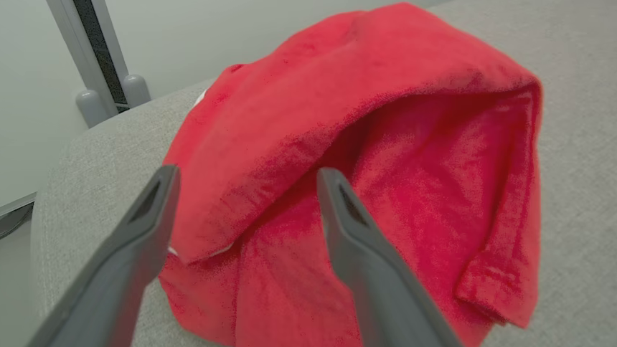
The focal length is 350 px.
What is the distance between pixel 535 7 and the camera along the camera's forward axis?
1.602 ft

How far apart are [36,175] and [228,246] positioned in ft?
2.00

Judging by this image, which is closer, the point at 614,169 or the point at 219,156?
the point at 219,156

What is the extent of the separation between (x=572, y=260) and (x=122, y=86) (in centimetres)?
61.7

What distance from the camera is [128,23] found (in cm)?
50.4

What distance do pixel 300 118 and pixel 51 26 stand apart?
1.679 feet

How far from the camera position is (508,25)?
1.455ft

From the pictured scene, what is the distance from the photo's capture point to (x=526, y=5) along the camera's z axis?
499 mm

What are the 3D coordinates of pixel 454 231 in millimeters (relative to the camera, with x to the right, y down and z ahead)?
(60, 24, 158)

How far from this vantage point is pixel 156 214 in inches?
3.23

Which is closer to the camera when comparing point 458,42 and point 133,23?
point 458,42

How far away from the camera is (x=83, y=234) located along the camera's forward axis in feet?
0.76

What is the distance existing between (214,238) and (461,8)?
495 mm

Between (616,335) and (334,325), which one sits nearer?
(334,325)

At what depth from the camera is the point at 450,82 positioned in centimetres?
12.5

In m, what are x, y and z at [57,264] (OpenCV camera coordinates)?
(-0.179, 0.066, 0.226)

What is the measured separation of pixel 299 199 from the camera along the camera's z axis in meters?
0.15
